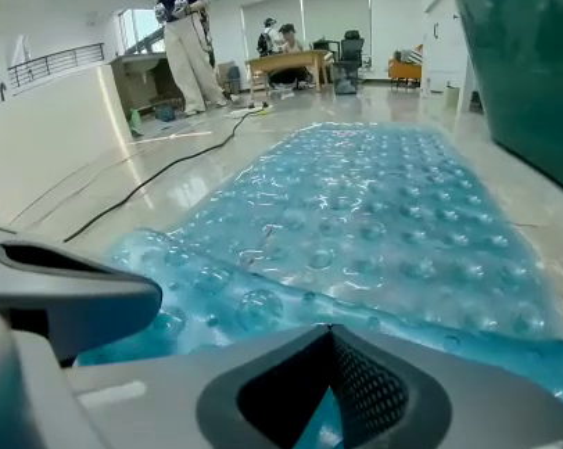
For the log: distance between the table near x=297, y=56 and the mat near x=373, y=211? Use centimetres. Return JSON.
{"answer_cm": 252.7}
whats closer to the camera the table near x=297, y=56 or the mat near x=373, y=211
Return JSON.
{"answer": "mat"}
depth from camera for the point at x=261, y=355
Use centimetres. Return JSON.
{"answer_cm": 7.8}
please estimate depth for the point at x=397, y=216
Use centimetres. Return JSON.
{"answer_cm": 20.1}
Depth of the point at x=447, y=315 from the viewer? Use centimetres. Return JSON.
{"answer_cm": 10.8}
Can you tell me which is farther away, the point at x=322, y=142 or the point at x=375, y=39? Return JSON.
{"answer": "point at x=375, y=39"}
